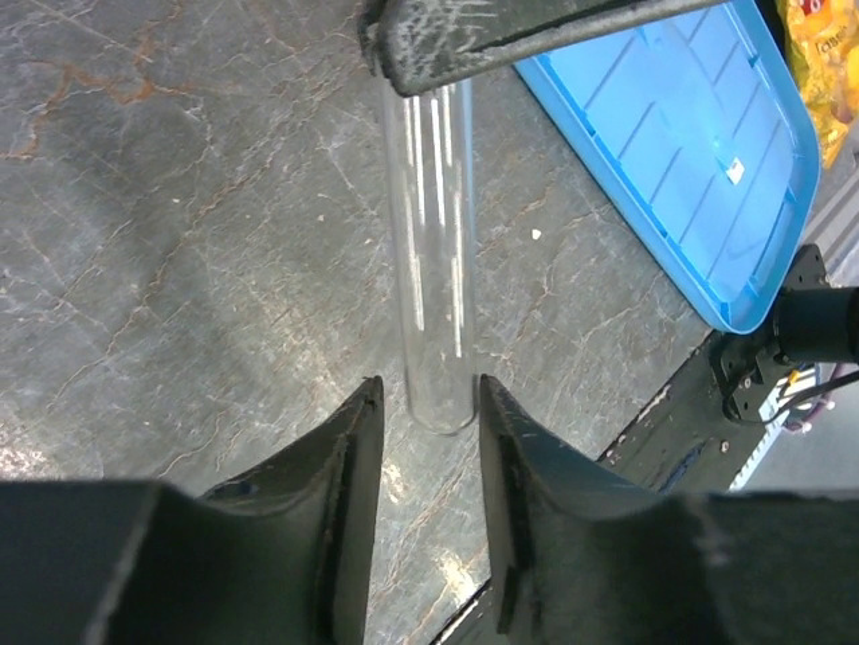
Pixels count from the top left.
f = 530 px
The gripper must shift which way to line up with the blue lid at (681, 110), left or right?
right

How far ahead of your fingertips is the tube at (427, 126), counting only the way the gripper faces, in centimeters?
1.9 cm

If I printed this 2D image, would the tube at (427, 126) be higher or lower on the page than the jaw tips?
higher

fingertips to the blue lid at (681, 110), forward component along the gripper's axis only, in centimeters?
29.1 cm

